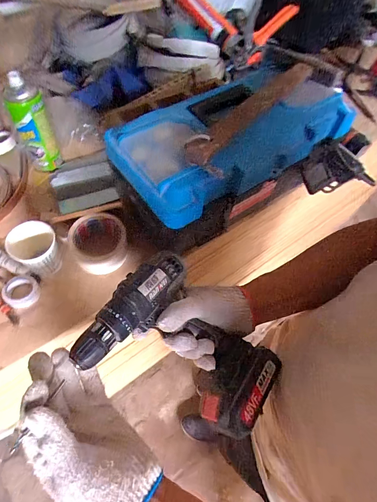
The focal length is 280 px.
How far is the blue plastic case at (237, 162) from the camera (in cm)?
46.4
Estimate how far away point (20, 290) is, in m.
0.461
